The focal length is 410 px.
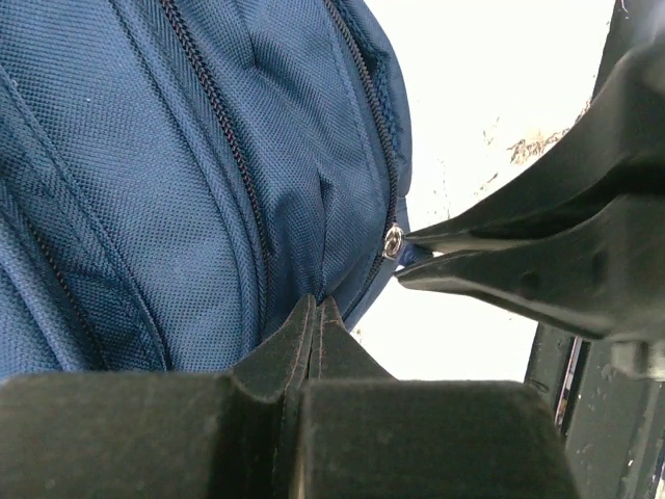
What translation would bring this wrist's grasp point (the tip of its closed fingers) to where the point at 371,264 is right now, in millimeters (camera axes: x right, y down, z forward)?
(21, -15, 12)

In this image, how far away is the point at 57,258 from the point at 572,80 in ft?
0.953

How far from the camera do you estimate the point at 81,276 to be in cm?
10.6

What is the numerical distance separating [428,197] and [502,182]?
48 millimetres

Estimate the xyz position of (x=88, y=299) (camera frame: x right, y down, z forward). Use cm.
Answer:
(-6.5, 1.2, 10.7)

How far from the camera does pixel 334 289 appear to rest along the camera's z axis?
0.145 metres

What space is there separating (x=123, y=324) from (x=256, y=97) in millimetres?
74

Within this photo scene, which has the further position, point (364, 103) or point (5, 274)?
point (364, 103)

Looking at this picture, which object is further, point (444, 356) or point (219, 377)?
point (444, 356)

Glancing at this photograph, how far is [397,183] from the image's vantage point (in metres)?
0.175

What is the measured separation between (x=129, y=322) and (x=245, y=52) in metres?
0.084

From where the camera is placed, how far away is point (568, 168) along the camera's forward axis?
0.309 feet

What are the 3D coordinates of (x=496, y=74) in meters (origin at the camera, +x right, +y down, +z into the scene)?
(0.102, -0.115, 0.257)

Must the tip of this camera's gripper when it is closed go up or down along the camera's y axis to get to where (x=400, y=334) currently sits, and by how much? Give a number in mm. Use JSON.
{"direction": "down", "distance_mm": 33}

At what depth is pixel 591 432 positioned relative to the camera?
265 millimetres

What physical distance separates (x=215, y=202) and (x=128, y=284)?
0.031 meters

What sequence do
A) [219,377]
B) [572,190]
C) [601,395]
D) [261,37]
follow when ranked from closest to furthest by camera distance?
[219,377], [572,190], [261,37], [601,395]

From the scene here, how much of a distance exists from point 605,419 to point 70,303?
1.011ft

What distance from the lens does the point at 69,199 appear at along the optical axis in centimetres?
10.2

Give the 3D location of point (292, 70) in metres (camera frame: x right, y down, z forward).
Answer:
(-0.013, -0.058, 0.127)

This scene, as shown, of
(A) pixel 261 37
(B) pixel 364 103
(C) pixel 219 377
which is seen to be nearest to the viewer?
(C) pixel 219 377

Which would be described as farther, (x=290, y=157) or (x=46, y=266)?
(x=290, y=157)

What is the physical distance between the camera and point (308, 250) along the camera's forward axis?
0.132m

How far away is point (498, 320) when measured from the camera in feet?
0.861

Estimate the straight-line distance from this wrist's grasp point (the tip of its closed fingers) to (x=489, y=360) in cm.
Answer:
16.5

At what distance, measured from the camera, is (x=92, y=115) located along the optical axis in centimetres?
10.1

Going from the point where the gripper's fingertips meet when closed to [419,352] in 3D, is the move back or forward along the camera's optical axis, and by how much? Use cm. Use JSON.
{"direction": "forward", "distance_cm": 11.6}
